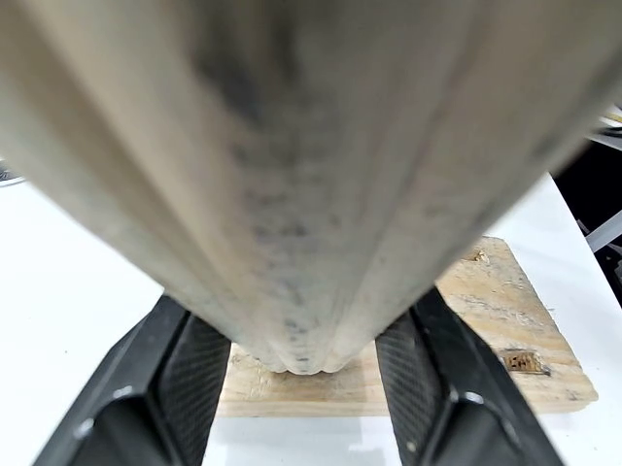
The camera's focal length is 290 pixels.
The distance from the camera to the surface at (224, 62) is 2.7 centimeters.
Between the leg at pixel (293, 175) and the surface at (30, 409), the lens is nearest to the leg at pixel (293, 175).
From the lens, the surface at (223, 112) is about 2.9 centimeters away.
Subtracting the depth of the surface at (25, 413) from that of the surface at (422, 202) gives -8.9 centimeters.
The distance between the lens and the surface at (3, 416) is 12.4 centimeters.
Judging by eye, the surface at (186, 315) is 6.3 centimeters from the camera.
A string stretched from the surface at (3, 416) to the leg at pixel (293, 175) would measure 18.1 centimeters.
